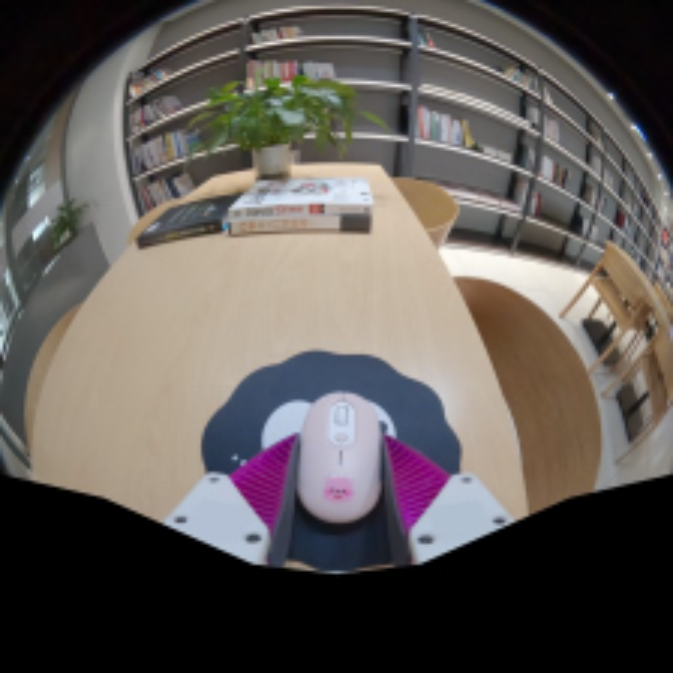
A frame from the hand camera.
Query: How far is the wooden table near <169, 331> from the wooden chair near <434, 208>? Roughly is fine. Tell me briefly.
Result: Estimated: 81 cm.
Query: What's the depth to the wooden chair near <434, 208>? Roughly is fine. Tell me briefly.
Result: Maybe 74 cm.
